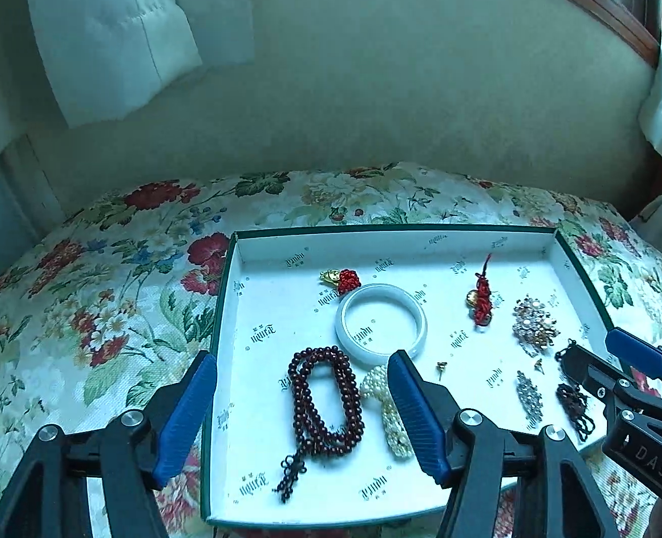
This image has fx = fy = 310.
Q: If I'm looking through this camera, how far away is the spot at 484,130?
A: It's about 432 mm away.
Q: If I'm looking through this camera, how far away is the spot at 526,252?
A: It's about 287 mm away.
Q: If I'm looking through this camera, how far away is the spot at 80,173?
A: It's about 403 mm away.
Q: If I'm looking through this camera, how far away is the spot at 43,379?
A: It's about 174 mm away.
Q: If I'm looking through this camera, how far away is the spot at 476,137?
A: It's about 442 mm away.
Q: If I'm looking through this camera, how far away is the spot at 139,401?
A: It's about 180 mm away.
